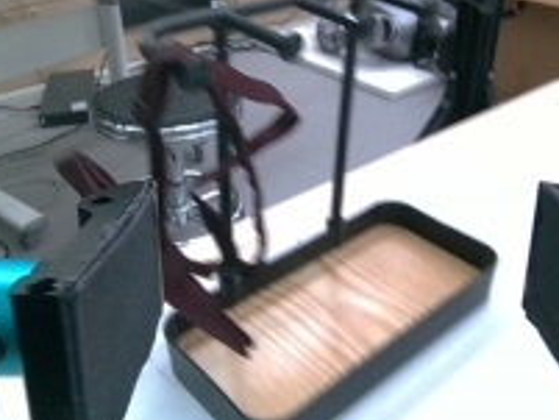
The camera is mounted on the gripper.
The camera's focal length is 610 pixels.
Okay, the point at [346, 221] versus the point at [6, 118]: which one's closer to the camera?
The point at [346, 221]

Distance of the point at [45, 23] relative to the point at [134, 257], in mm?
1872 mm

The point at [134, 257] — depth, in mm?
92 mm

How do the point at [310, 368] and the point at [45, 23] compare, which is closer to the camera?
The point at [310, 368]

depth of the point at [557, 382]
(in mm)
333 mm

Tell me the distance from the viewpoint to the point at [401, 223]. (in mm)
435 mm

